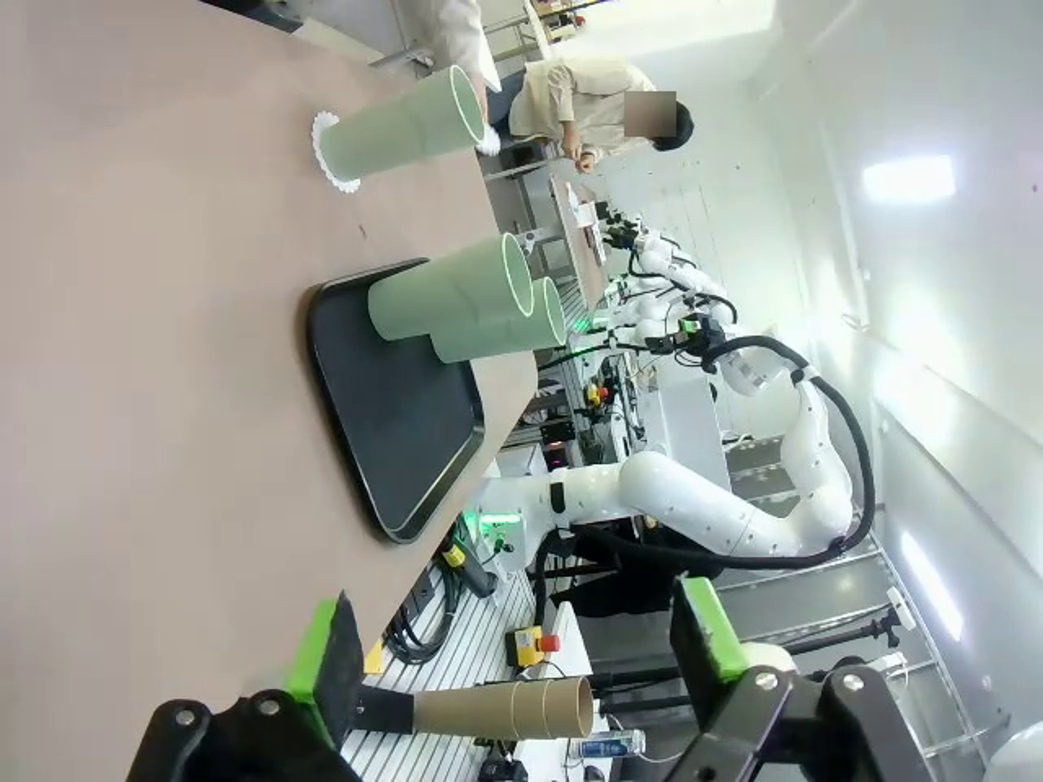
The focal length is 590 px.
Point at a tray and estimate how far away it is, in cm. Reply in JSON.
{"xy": [400, 417], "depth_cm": 62.1}
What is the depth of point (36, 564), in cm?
21.7
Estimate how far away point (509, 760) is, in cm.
87.8
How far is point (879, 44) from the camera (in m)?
2.40
